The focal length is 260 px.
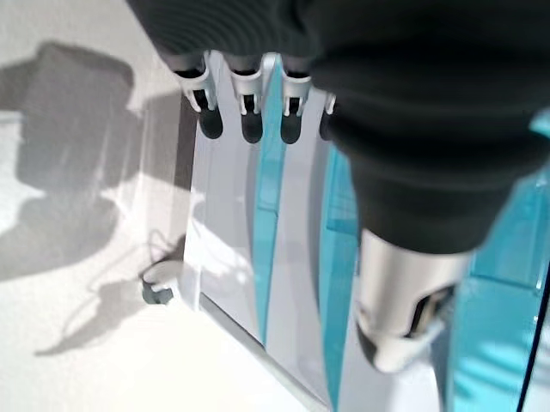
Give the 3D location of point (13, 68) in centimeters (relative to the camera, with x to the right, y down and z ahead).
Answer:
(-41.6, -25.6, 42.6)

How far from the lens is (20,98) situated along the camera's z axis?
0.435m

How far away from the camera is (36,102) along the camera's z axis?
44.9 cm

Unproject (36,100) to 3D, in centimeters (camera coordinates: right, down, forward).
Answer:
(-39.5, -21.3, 44.9)

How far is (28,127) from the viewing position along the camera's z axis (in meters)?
0.446

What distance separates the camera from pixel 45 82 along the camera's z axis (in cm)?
45.2

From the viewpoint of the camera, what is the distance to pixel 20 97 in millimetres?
435

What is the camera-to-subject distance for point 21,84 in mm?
434

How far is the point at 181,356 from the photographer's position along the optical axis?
65.7cm

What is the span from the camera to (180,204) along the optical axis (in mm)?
613

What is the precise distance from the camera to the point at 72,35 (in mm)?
468
